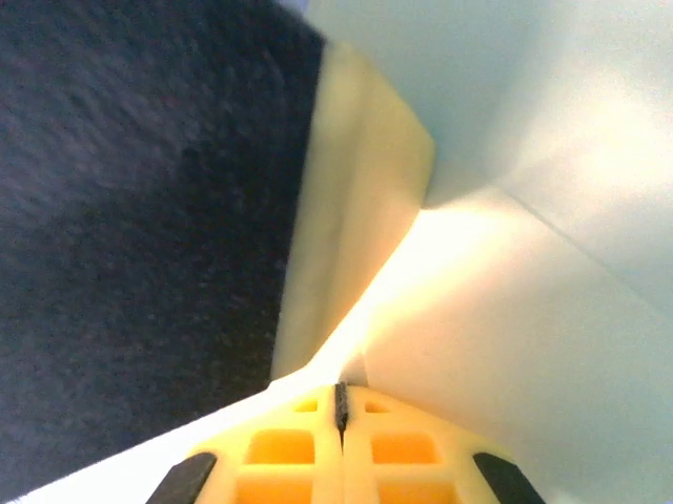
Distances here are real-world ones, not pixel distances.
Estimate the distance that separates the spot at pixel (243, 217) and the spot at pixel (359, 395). 5.9 cm
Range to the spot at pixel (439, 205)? 7.1 cm
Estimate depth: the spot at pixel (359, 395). 8.3 cm
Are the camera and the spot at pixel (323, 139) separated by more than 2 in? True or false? false
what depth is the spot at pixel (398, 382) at 8.6 cm
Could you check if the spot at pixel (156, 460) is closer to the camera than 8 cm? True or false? false
